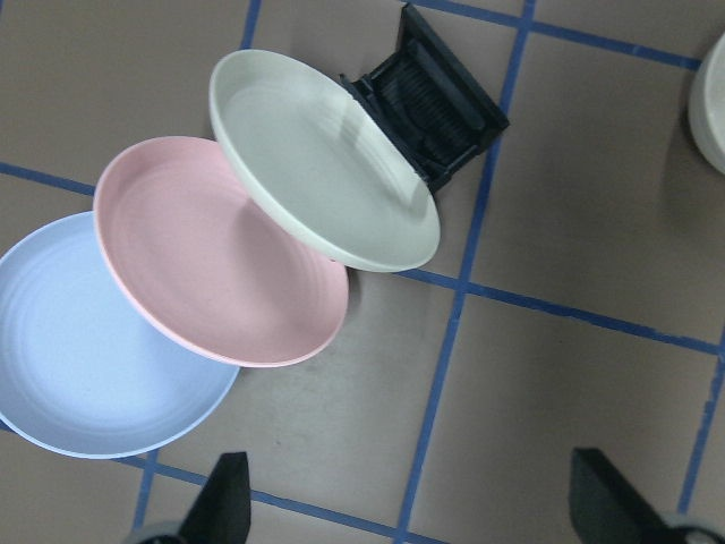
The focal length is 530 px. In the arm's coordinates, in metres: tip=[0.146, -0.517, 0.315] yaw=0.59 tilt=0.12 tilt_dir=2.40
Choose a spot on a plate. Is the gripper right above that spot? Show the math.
Plate: pixel (303, 146)
Where the gripper would land: (393, 338)
Offset right in the picture ≈ -0.068 m
Offset up in the picture ≈ 0.160 m
Picture right, in the arm's axes = (cos(yaw), sin(yaw)) = (cos(0.59), sin(0.59)) = (0.831, 0.556)
Picture up, in the arm's axes = (-sin(yaw), cos(yaw)) = (-0.556, 0.831)
Move = offset right · picture right + offset up · picture up = -0.068 · (0.831, 0.556) + 0.160 · (-0.556, 0.831) = (-0.145, 0.095) m
Target = tip + move = (0.146, -0.517) + (-0.145, 0.095) = (0.001, -0.422) m
Distance to move = √((-0.145)² + 0.095²) = 0.173 m
Lined up (within 0.02 m)? 0.173 ≥ 0.02, so no
